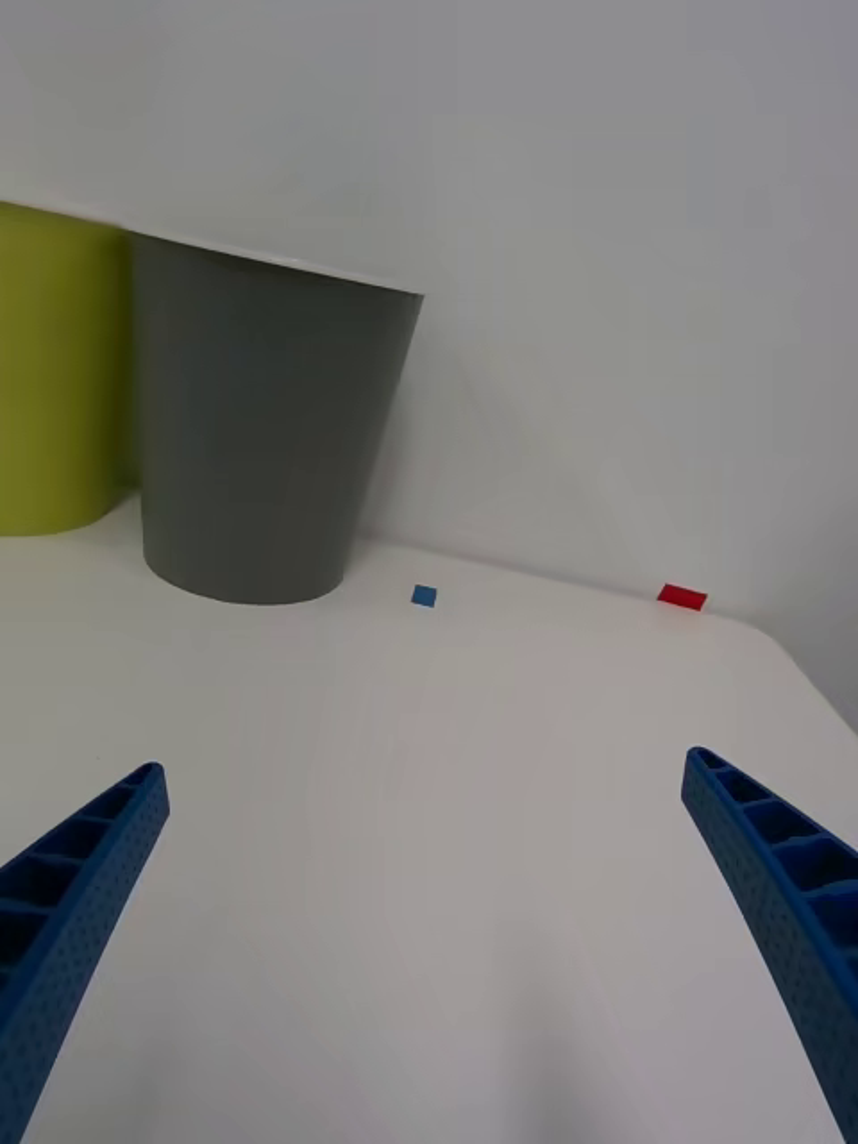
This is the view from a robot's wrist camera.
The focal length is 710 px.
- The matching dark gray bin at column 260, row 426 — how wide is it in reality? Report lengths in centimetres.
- About 16.2 cm.
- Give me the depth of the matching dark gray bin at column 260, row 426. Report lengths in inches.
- About 17.3 in.
